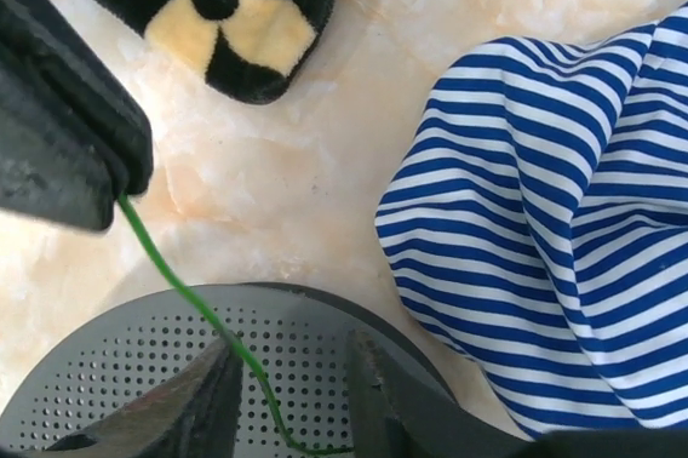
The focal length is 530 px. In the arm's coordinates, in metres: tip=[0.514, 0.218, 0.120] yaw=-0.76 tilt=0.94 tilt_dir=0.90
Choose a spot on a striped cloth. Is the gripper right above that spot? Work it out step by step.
Striped cloth: pixel (600, 219)
Spot straight below the gripper: (308, 334)
Offset right in the picture ≈ 0.109 m
Offset up in the picture ≈ 0.043 m
Picture right, in the arm's axes = (cos(yaw), sin(yaw)) = (cos(-0.76), sin(-0.76)) = (0.725, -0.689)
Picture up, in the arm's axes = (-sin(yaw), cos(yaw)) = (0.689, 0.725)
Move = offset right × picture right + offset up × picture up = 0.109 × (0.725, -0.689) + 0.043 × (0.689, 0.725) = (0.109, -0.044) m
Goal = tip + move = (0.514, 0.218) + (0.109, -0.044) = (0.623, 0.174) m
Distance to move = √(0.109² + (-0.044)²) = 0.118 m
Lined up (within 0.02 m)? 0.118 ≥ 0.02, so no
